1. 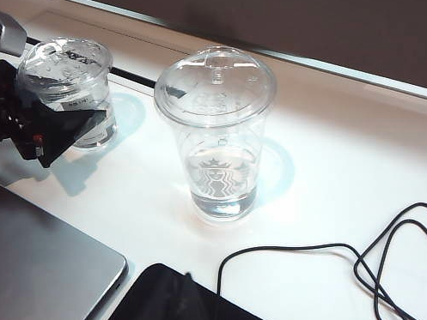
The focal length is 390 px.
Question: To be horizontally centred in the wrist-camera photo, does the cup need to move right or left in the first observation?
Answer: Right.

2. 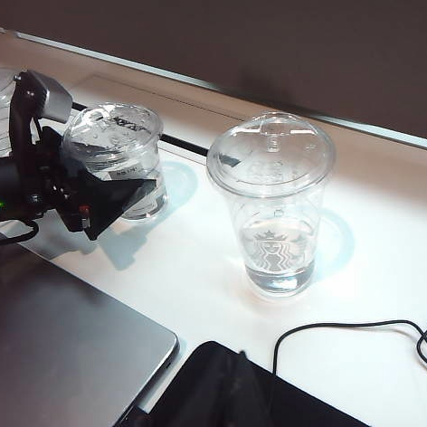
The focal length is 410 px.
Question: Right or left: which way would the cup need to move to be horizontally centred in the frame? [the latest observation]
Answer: Right.

